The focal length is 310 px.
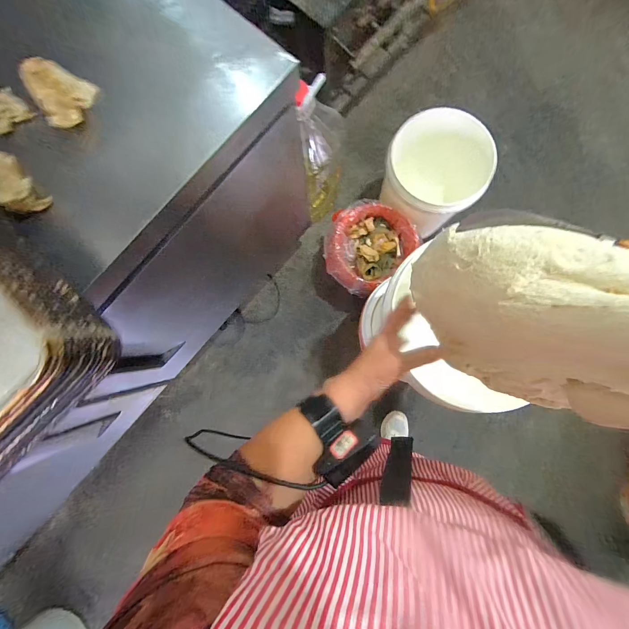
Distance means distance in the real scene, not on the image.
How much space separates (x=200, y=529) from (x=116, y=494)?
4.618 ft

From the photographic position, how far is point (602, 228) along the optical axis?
1177mm

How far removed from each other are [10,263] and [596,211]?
168.9cm

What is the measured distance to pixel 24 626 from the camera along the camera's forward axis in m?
1.09

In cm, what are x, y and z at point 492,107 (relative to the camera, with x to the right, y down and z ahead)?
(75.4, -87.5, 129.7)

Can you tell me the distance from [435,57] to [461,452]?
5.286 ft

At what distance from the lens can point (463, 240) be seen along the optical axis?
249mm

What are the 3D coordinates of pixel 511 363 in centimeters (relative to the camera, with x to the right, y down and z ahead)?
(17.7, 4.4, 27.6)

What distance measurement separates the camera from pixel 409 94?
132.1 cm

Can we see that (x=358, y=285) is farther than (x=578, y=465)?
No

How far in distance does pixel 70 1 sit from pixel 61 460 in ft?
3.43

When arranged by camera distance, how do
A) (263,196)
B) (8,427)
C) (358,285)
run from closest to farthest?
(8,427) < (358,285) < (263,196)

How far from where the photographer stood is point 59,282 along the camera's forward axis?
0.40 m

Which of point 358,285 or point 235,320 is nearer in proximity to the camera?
point 358,285

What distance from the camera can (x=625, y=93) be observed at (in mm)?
1243

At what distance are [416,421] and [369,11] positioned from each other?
4.758 ft

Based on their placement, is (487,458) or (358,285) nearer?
(358,285)

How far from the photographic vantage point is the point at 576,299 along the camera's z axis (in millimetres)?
172

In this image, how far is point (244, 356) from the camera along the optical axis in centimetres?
122.1

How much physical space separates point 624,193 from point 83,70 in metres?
1.71

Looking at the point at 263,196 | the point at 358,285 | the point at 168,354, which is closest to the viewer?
the point at 168,354

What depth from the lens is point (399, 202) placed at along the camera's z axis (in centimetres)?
96.7

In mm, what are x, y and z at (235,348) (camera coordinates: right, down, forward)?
(-313, 134, 1216)
